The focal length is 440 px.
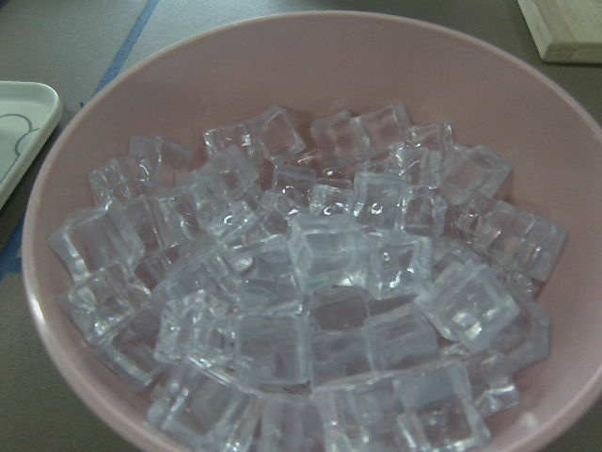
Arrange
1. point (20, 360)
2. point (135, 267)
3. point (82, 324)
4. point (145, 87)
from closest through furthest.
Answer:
point (82, 324) → point (135, 267) → point (145, 87) → point (20, 360)

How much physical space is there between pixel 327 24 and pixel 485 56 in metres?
0.07

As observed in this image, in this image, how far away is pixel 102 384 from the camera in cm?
11.9

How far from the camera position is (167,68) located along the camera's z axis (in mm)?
199

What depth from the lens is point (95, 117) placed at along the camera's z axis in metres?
0.18

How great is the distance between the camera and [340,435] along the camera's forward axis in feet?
0.42

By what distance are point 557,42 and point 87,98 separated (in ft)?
1.19

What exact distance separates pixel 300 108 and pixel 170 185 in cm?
8.3

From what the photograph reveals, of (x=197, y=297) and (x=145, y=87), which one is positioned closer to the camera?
(x=197, y=297)

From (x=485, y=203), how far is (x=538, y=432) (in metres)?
0.11

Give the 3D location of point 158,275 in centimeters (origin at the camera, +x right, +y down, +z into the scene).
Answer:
(-5.5, 1.8, 16.7)

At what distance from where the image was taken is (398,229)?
182 millimetres

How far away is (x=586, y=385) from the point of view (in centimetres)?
11.1

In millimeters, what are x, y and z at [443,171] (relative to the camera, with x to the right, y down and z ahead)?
(66, -26, 202)

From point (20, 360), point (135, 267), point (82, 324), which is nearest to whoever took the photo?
point (82, 324)

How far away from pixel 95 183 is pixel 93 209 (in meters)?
0.02

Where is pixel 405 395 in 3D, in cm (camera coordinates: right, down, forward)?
(3.2, 5.1, 13.3)

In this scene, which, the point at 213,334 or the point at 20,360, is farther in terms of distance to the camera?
the point at 20,360

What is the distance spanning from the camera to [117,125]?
187mm

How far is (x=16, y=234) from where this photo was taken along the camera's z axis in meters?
0.26

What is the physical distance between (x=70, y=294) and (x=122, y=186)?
5.4cm

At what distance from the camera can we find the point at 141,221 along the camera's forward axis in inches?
6.82

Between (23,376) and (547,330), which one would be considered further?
(23,376)
